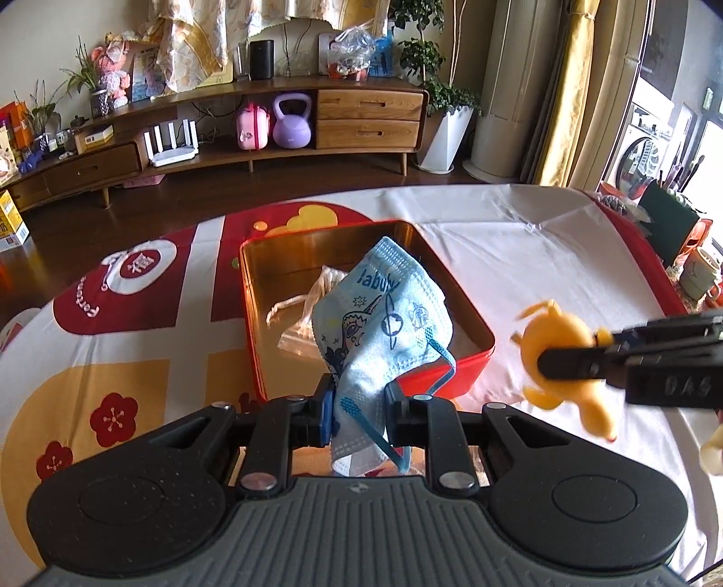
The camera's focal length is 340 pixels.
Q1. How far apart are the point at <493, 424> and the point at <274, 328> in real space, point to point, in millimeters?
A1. roughly 253 mm

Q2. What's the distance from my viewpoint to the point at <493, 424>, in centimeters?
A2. Depth: 8.0 cm.

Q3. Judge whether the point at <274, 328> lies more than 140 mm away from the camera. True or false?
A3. True

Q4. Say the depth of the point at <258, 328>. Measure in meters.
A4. The depth is 0.306 m.

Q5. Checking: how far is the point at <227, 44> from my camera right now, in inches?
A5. The point at <227, 44> sits about 44.9 in away.

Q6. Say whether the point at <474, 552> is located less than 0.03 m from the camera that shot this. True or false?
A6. False

